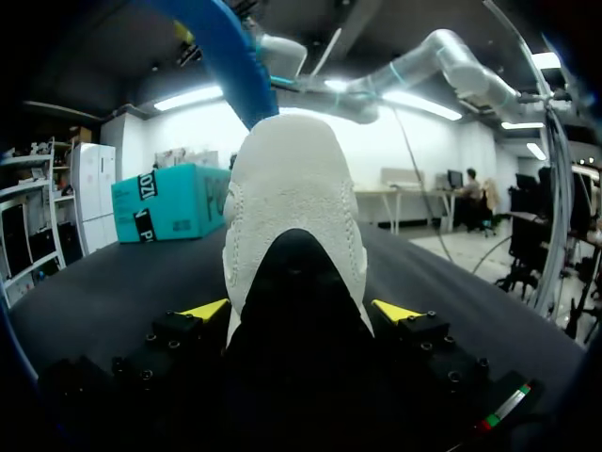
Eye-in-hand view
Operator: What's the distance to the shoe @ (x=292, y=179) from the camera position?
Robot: 9.6 centimeters
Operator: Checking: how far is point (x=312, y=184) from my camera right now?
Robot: 9.6 centimeters
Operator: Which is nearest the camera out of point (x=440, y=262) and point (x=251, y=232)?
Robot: Point (x=251, y=232)
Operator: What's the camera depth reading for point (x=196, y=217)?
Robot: 36.5 centimeters
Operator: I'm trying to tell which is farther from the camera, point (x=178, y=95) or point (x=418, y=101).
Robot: Point (x=418, y=101)
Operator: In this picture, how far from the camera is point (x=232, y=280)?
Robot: 9.2 centimeters
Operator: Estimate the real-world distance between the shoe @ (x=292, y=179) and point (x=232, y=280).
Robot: 5.8 centimeters
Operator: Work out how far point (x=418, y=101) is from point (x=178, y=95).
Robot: 407.8 centimeters
